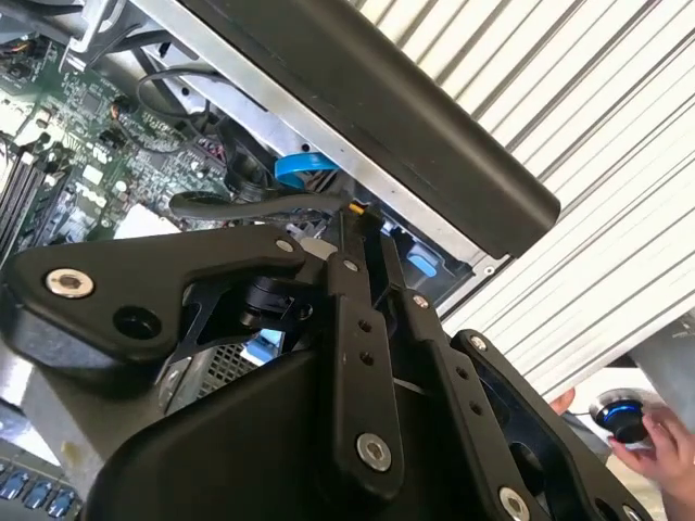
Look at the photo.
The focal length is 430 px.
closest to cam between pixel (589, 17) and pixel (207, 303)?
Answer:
pixel (207, 303)
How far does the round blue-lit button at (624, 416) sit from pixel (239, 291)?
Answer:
27.6 inches
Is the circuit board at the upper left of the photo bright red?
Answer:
No, it is green.
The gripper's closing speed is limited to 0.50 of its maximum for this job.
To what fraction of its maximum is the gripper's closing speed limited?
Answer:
0.50 of its maximum
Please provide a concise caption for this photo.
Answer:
Black robotic gripper working inside an open computer chassis
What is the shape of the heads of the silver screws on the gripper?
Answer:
They are round.
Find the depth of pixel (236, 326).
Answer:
4.5 inches
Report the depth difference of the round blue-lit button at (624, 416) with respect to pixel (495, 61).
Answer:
12.2 inches
